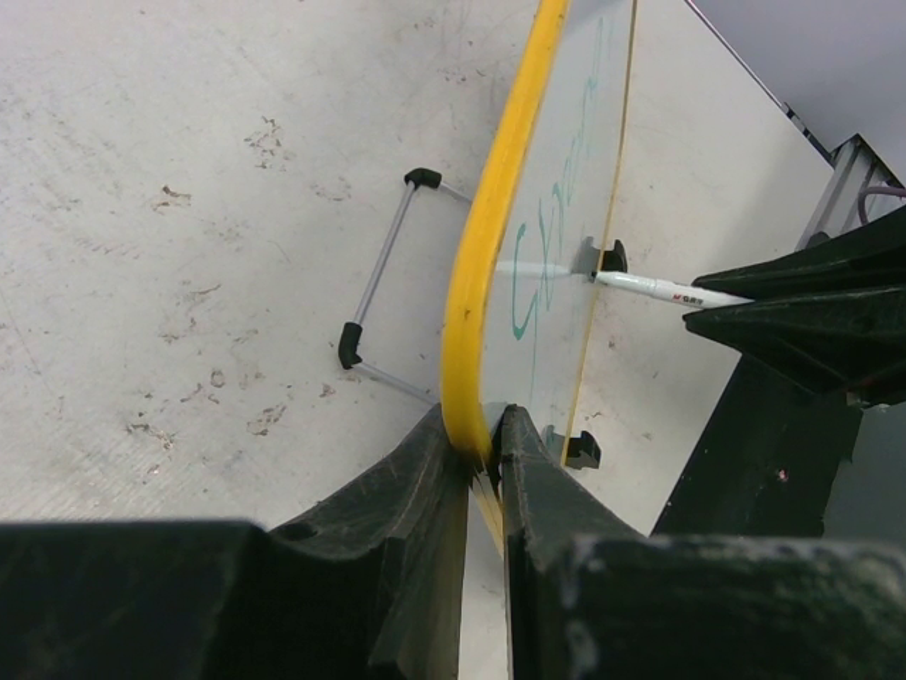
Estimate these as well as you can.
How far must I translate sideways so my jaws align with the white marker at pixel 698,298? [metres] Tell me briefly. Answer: Just about 0.100 metres right.
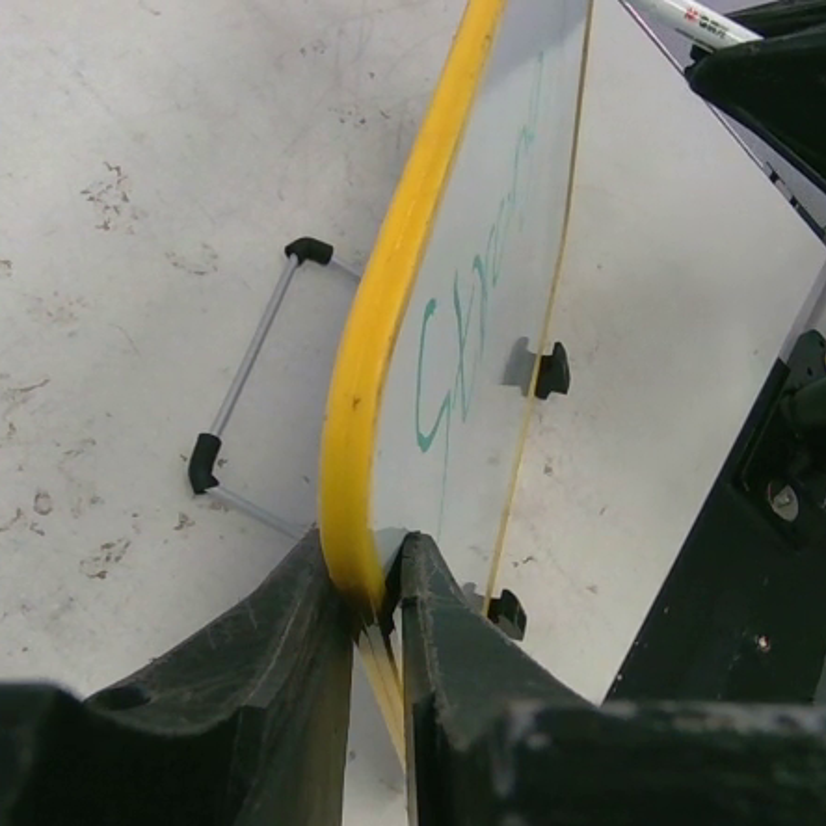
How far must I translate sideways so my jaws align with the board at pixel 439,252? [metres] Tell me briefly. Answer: Just about 0.012 metres right.
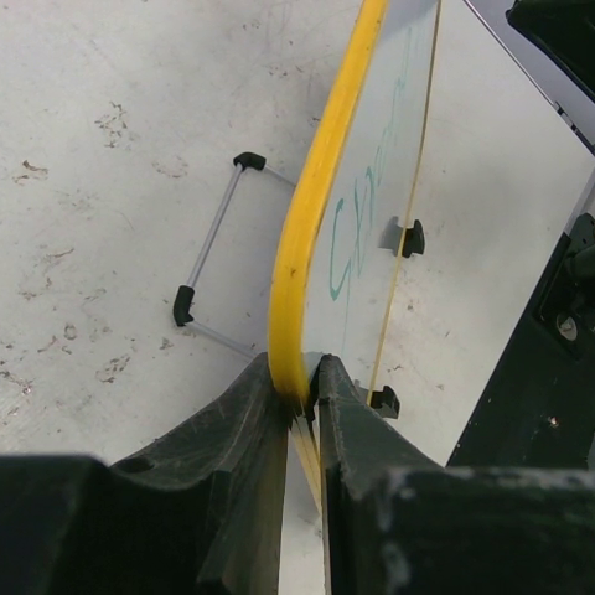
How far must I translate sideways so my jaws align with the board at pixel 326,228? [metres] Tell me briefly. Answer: Just about 0.007 metres right.
